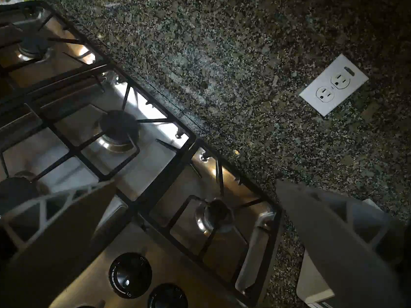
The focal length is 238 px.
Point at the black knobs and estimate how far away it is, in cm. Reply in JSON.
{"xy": [129, 275], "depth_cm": 33.9}
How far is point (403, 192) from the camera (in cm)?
45.1
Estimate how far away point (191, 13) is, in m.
0.510
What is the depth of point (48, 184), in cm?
36.8
